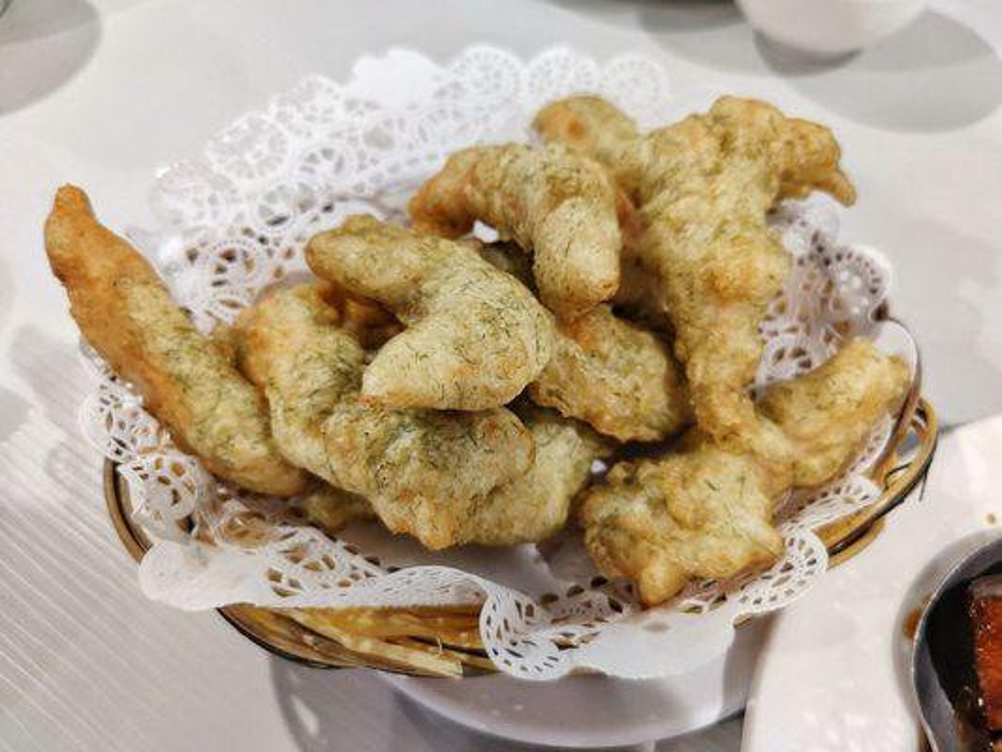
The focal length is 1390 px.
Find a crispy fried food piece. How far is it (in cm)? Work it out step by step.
Pixel: (709, 234)
Endpoints: (690, 117), (747, 448)
Size in pixels = sqrt((747 - 690)**2 + (448 - 117)**2) = 336 px
Physical size ~ 8.7 cm
Distance = focal length * physical size / size in pixels = 1390 * 8.7 / 336 = 36.0 cm
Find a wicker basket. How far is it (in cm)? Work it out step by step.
Pixel: (470, 655)
Endpoints: (228, 621), (927, 469)
Size in pixels = sqrt((927 - 228)**2 + (621 - 469)**2) = 715 px
Physical size ~ 17.2 cm
Distance = focal length * physical size / size in pixels = 1390 * 17.2 / 715 = 33.4 cm
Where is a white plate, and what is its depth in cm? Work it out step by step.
Pixel: (594, 702)
Endpoints: (395, 687), (745, 690)
Size in pixels = sqrt((745 - 395)**2 + (690 - 687)**2) = 350 px
Physical size ~ 8.7 cm
Distance = focal length * physical size / size in pixels = 1390 * 8.7 / 350 = 34.6 cm
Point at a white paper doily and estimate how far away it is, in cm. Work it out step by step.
Pixel: (375, 172)
Endpoints: (132, 234), (826, 555)
Size in pixels = sqrt((826 - 132)**2 + (555 - 234)**2) = 765 px
Physical size ~ 21.5 cm
Distance = focal length * physical size / size in pixels = 1390 * 21.5 / 765 = 39.1 cm
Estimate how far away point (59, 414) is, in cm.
40.9
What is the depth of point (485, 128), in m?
0.434
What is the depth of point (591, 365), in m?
0.349
